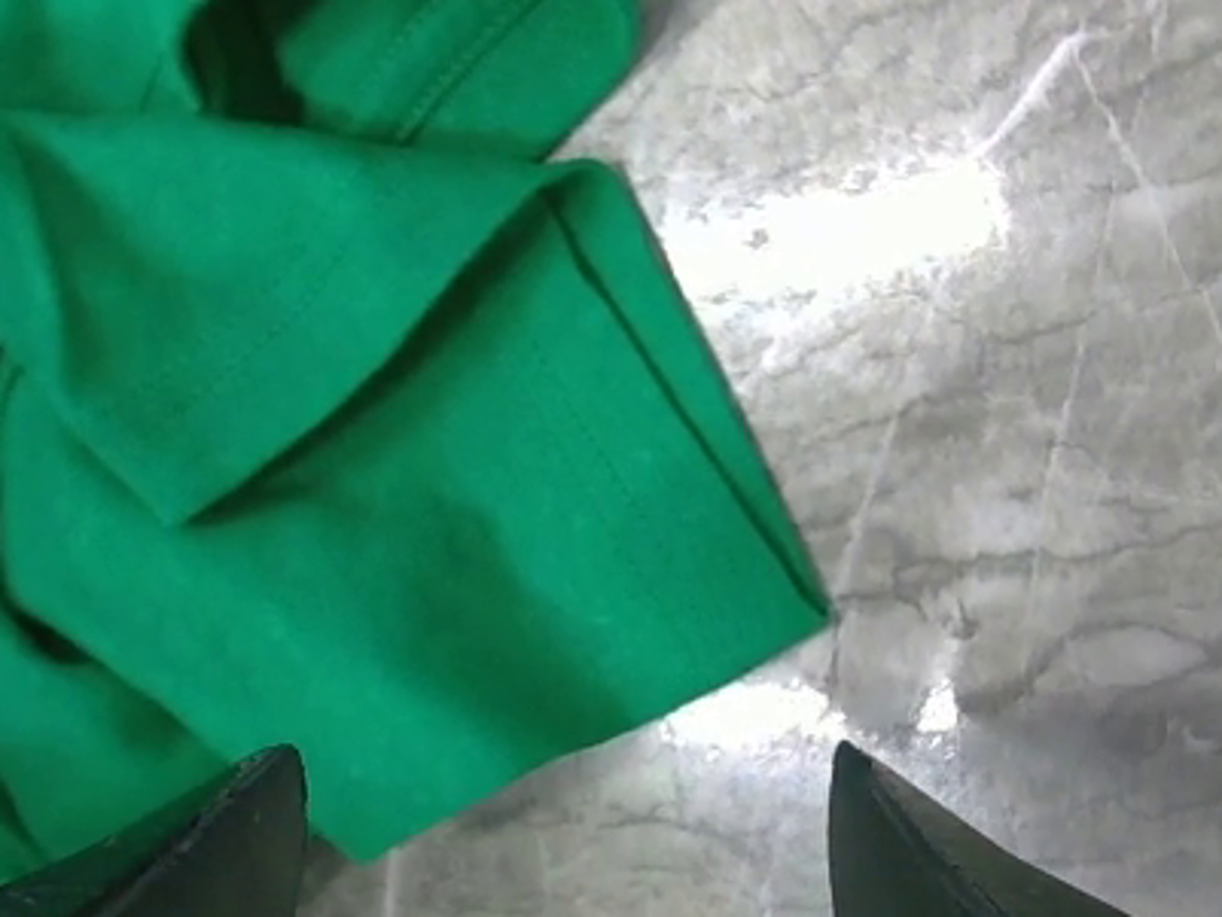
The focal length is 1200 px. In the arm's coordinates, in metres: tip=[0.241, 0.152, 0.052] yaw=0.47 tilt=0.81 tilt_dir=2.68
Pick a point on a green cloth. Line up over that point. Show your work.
Green cloth: pixel (141, 382)
Where the gripper would land: (720, 693)
Gap right in the image ≈ -0.086 m
Gap up in the image ≈ 0.046 m
Image right, in the arm's axes = (cos(yaw), sin(yaw)) = (cos(0.47), sin(0.47)) = (0.892, 0.453)
Image up, in the arm's axes = (-sin(yaw), cos(yaw)) = (-0.453, 0.892)
Move = gap right * image right + gap up * image up = -0.086 * (0.892, 0.453) + 0.046 * (-0.453, 0.892) = (-0.098, 0.002) m
Goal = tip + move = (0.241, 0.152) + (-0.098, 0.002) = (0.143, 0.154) m
Length of the move = sqrt((-0.098)^2 + 0.002^2) = 0.098 m
Lined up before the move (within 0.02 m)? 0.098 >= 0.02, so no
